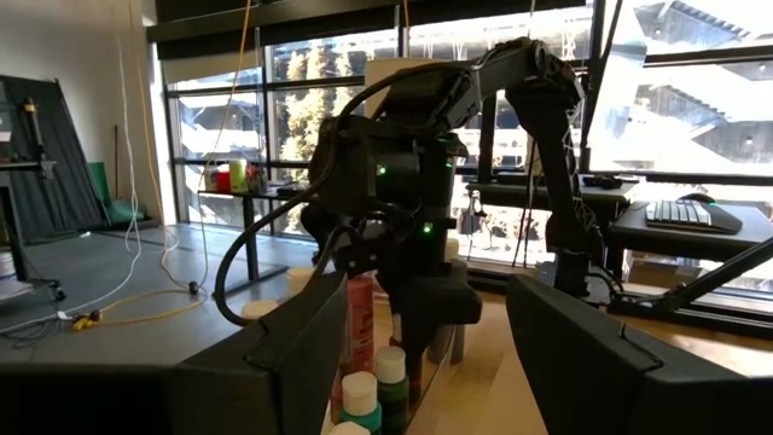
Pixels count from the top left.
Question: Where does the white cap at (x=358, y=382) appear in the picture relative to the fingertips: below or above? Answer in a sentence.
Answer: The white cap at (x=358, y=382) appears below the fingertips in the picture.

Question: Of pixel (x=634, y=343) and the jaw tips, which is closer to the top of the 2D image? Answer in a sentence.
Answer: The jaw tips are nearer the top of the 2D image than pixel (x=634, y=343).

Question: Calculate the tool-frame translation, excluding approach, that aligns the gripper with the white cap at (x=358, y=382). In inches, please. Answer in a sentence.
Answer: To center the white cap at (x=358, y=382) on the tool axis, the gripper moves 1.4 inches to the left and 6.5 inches down.

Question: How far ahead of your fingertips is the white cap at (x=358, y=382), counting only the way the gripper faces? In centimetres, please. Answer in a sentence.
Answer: For the fingertips to be even with the white cap at (x=358, y=382), the arm must advance 14.6 centimetres.

